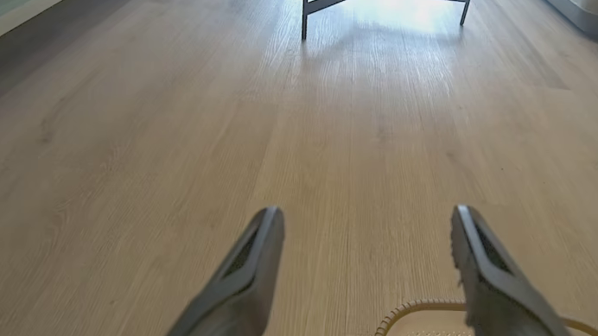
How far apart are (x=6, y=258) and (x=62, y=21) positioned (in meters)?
0.976

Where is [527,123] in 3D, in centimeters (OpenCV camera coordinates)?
(62.4, -12.5, 108.1)

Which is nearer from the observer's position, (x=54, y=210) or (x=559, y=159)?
(x=54, y=210)

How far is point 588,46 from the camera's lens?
1.574m

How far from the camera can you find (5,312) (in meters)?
0.668

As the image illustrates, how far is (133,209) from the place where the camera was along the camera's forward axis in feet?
2.706

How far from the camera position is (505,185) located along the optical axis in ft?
2.882

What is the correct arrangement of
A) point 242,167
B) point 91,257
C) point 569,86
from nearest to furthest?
point 91,257 < point 242,167 < point 569,86

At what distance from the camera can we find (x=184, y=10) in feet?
5.185

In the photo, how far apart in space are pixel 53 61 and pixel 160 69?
277mm

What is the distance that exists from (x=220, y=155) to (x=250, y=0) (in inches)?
38.32

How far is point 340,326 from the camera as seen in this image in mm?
627

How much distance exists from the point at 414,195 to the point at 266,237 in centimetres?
78.9

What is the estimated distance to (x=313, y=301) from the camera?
0.663m

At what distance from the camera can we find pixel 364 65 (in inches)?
51.64

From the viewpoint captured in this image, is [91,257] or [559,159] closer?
[91,257]

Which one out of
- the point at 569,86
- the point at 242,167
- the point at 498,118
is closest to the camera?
the point at 242,167

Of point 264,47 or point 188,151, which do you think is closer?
point 188,151

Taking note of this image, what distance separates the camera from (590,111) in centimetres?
115.0

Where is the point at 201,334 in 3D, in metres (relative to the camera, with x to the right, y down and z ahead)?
(-0.016, 0.028, 0.075)

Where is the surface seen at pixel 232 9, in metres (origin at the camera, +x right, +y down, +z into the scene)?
(-0.241, -0.584, 1.624)

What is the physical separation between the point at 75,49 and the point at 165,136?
0.528 m

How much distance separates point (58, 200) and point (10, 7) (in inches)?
19.72
